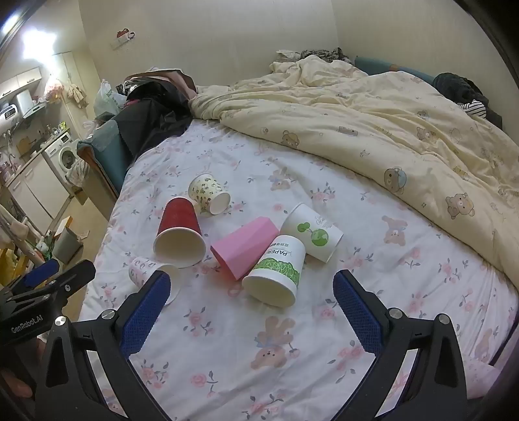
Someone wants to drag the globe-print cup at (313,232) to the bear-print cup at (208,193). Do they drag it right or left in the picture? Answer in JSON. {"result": "left"}
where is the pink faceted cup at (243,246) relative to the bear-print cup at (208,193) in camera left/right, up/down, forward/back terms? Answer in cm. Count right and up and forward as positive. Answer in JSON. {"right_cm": 7, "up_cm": -9, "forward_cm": -11}
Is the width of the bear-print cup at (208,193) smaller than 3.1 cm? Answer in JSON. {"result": false}
